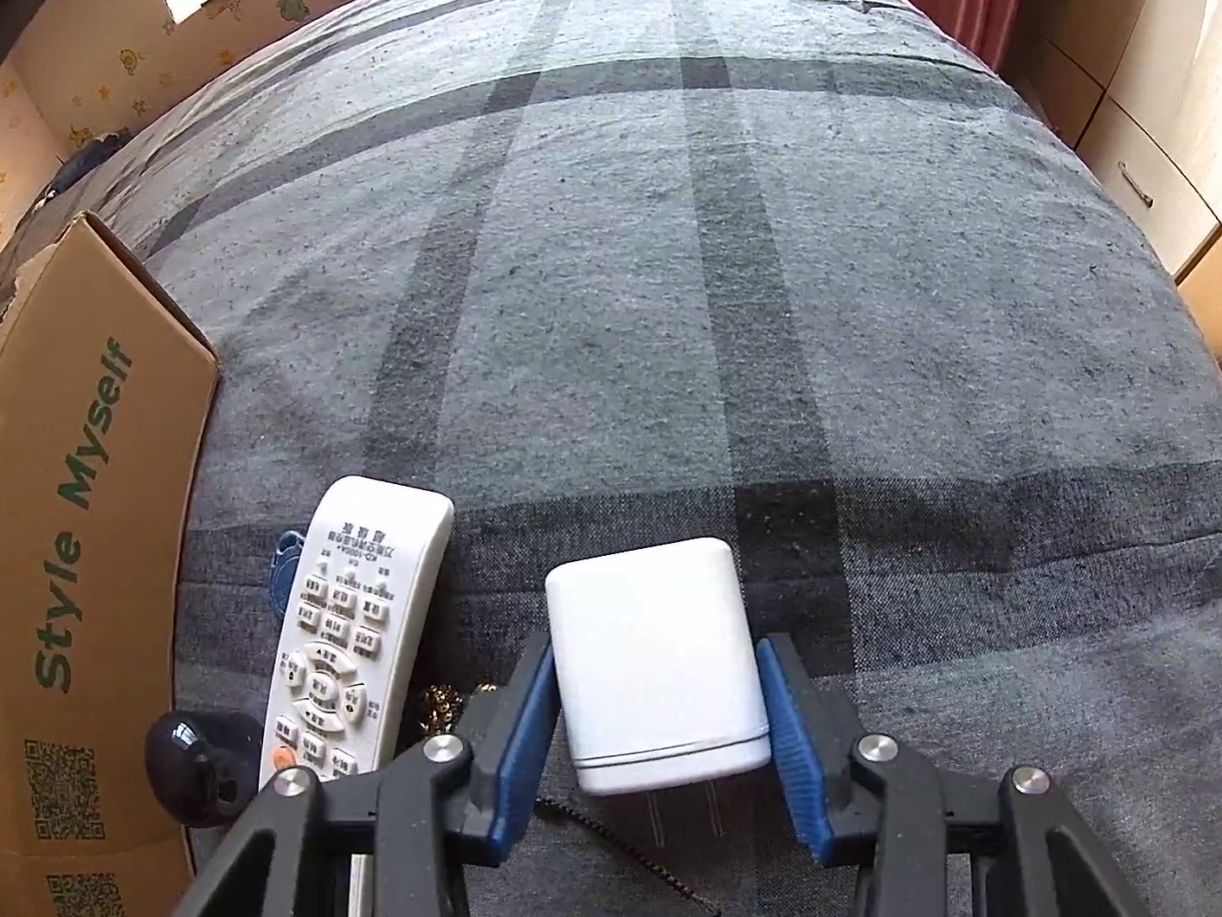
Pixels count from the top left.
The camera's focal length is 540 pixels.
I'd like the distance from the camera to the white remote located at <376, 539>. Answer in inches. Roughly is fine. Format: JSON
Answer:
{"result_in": 5}
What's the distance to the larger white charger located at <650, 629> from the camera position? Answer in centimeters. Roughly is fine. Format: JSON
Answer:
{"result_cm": 10}
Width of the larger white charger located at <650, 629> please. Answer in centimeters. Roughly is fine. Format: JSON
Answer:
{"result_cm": 4}
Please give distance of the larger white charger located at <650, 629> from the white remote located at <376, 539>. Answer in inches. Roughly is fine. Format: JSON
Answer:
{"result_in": 3}
